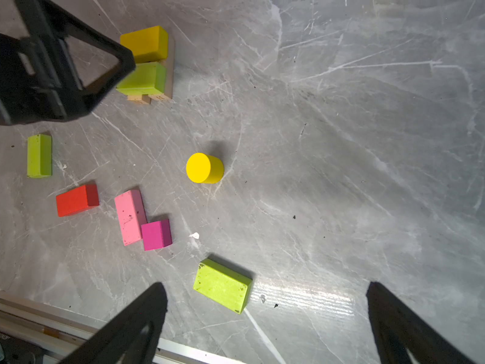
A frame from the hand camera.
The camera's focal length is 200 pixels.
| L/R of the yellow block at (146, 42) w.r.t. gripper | left |
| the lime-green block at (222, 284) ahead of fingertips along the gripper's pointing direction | 8.4 centimetres |
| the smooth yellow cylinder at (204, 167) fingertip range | 14.7 centimetres |
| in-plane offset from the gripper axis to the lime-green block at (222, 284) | left: 4.4 centimetres, then down: 10.6 centimetres |
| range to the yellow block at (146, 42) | 24.5 centimetres |
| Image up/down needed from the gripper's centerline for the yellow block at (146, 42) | up |
